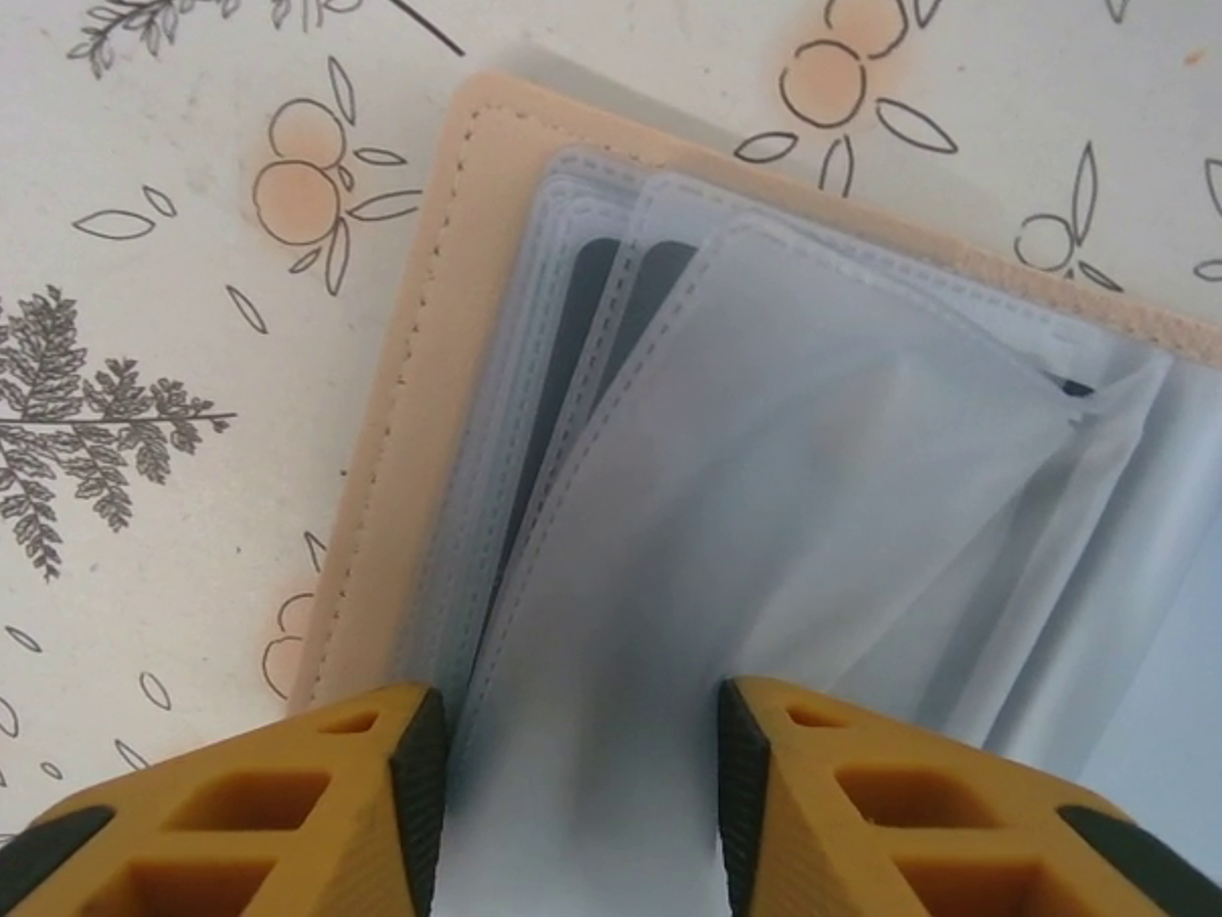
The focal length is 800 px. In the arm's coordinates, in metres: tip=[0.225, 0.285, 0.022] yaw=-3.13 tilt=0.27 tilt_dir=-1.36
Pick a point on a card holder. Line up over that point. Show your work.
Card holder: pixel (777, 472)
Going straight down, the gripper lands at: (583, 701)
Offset right in the picture ≈ 0.022 m
Offset up in the picture ≈ 0.029 m
Picture right, in the arm's axes = (cos(yaw), sin(yaw)) = (cos(-3.13), sin(-3.13)) = (-1.000, -0.012)
Picture up, in the arm's axes = (-sin(yaw), cos(yaw)) = (0.012, -1.000)
Move = offset right × picture right + offset up × picture up = 0.022 × (-1.000, -0.012) + 0.029 × (0.012, -1.000) = (-0.022, -0.029) m
Goal = tip + move = (0.225, 0.285) + (-0.022, -0.029) = (0.203, 0.256) m
Distance to move = √((-0.022)² + (-0.029)²) = 0.036 m
Lined up before moving (within 0.02 m)? 0.036 ≥ 0.02, so no
